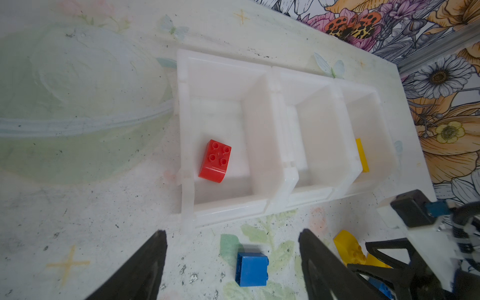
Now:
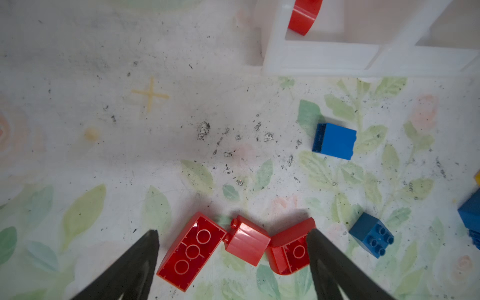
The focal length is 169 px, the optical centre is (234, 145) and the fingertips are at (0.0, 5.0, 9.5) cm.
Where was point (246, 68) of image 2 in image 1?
[171, 217]
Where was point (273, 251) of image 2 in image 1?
out of view
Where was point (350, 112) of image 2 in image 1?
[263, 235]
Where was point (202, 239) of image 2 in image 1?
out of view
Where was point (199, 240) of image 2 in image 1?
out of view
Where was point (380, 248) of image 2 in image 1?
out of view
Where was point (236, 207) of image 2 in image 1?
out of view
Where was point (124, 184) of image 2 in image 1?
out of view
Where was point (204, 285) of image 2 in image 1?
out of view
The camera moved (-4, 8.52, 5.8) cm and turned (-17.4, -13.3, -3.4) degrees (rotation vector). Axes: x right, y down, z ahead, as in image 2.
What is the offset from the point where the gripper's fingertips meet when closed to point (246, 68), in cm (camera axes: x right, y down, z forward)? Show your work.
Match in image 1: (171, 217)
Lens distortion: small, but non-square pixels can throw off triangulation
Depth by eye ≈ 17.3 cm
Right of the camera ≈ 1.2 cm
Down from the camera ≈ -7.4 cm
Offset = (right, down, depth) − fingertips = (1.2, -7.4, 17.3) − (0.0, 5.0, 9.5) = (1.2, -12.4, 7.8) cm
If I closed now, would that point be between the fingertips? no
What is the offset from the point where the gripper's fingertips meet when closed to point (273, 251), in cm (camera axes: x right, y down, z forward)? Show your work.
Match in image 1: out of view, so can't triangulate
Depth by eye ≈ 16.9 cm
Right of the camera ≈ 3.9 cm
Down from the camera ≈ 10.0 cm
Offset = (right, down, depth) − fingertips = (3.9, 10.0, 16.9) − (0.0, 5.0, 9.5) = (3.9, 5.0, 7.4) cm
If I closed now, would that point be between the fingertips? no
